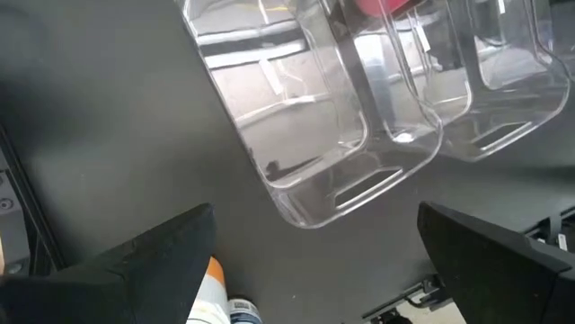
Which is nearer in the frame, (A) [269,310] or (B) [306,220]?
(B) [306,220]

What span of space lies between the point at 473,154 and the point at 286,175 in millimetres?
195

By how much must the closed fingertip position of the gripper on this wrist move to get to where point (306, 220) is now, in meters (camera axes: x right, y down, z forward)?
(0.004, 0.029, 0.141)

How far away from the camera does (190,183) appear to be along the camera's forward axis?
314mm

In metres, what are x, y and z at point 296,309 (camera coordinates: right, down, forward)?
(0.007, 0.181, 0.365)

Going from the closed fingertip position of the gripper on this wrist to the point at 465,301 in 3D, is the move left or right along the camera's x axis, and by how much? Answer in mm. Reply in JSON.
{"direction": "right", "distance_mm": 37}

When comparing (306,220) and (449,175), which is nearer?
(306,220)

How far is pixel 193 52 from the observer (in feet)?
0.989

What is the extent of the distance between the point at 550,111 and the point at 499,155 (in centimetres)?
12.8

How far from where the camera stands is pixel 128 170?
0.295m

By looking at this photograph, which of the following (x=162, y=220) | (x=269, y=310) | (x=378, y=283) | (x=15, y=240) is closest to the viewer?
(x=15, y=240)

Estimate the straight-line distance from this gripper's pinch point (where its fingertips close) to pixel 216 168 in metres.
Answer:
0.229

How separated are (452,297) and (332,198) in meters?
0.204

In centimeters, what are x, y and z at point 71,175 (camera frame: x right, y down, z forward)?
(-21.3, 1.1, 28.1)

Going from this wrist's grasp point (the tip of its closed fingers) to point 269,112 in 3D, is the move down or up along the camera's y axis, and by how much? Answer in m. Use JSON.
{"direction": "up", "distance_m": 0.079}

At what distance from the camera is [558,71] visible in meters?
0.366

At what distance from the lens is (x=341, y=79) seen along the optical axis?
35.0 cm

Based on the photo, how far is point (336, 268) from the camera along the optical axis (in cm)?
37.4

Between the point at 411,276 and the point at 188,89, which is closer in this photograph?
the point at 188,89

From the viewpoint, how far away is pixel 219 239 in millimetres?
328

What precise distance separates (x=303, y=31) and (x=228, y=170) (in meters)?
0.178

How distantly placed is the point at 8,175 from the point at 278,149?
0.814 ft

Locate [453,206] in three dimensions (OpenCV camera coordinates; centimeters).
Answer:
(23.5, 6.0, 41.6)

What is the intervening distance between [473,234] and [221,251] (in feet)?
0.965

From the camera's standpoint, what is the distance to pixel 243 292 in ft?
1.125

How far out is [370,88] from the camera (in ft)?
1.186

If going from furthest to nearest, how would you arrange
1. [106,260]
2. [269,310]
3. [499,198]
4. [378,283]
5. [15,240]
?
[499,198], [378,283], [269,310], [15,240], [106,260]
